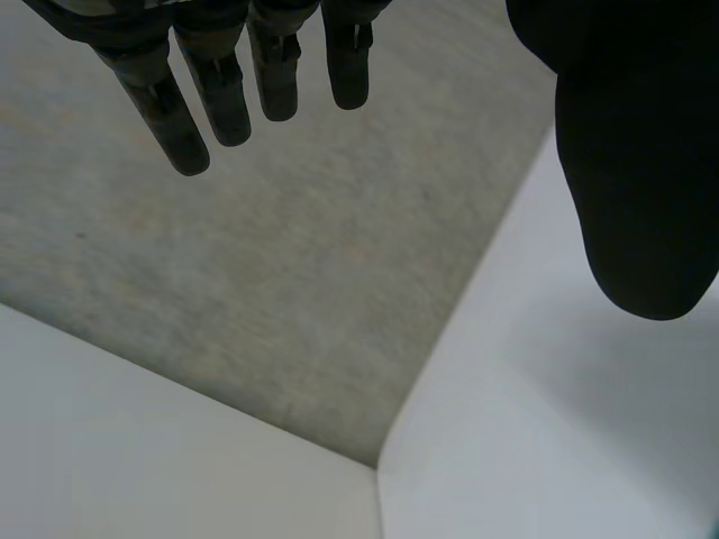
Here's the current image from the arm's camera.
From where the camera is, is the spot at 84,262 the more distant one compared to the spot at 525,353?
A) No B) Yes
B) Yes
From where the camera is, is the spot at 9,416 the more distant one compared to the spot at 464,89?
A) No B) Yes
A) No
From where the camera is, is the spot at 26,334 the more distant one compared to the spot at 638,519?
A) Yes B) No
A) Yes
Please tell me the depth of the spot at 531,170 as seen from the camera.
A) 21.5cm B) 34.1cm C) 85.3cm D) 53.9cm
D) 53.9cm
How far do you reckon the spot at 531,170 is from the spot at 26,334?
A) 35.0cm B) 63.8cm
B) 63.8cm
